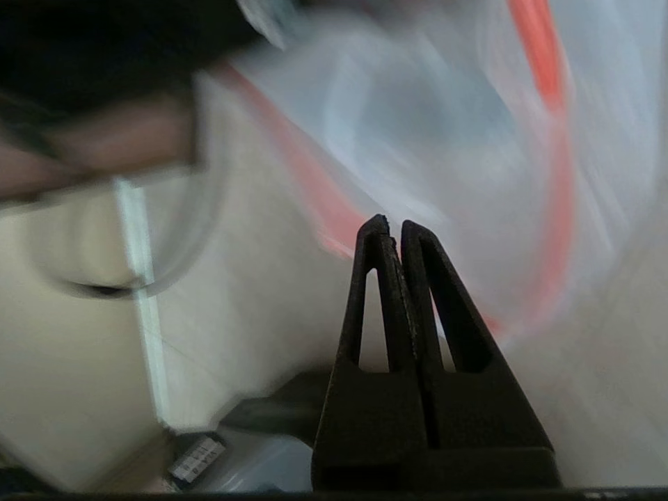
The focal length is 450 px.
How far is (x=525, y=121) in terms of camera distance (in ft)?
1.433

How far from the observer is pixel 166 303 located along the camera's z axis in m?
0.851

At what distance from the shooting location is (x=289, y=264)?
672 millimetres

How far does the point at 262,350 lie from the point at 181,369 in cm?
22.9

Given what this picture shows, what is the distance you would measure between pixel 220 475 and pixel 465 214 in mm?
371

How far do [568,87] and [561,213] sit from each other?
4.98 inches

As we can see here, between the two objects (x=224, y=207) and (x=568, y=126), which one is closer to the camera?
(x=568, y=126)

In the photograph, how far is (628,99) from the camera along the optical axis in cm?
41.1

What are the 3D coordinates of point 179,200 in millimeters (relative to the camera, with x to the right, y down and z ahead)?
(-256, -84, 767)

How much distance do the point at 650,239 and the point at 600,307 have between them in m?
0.088

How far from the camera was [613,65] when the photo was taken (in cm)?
40.4

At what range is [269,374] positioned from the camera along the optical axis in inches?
29.69

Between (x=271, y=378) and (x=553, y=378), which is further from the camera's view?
(x=271, y=378)

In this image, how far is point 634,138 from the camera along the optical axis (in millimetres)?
419

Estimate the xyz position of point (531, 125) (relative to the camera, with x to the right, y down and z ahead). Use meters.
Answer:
(0.199, -0.126, 0.437)

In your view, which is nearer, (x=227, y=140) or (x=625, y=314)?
(x=625, y=314)

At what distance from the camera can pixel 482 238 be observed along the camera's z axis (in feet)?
1.615

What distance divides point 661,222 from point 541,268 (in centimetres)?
12.5

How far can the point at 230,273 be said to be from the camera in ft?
2.418

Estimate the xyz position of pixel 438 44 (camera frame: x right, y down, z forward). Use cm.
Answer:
(10.5, -20.5, 44.0)

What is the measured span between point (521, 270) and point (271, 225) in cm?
35.7
